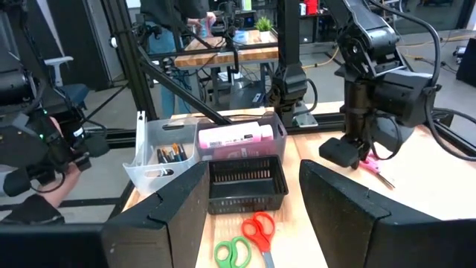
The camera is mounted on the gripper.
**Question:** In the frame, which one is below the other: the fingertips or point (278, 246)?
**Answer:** point (278, 246)

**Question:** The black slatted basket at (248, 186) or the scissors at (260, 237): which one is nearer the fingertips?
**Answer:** the scissors

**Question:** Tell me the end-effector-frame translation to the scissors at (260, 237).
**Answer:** 27 mm right, 238 mm down and 206 mm forward

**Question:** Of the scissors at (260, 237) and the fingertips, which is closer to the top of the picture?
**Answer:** the fingertips

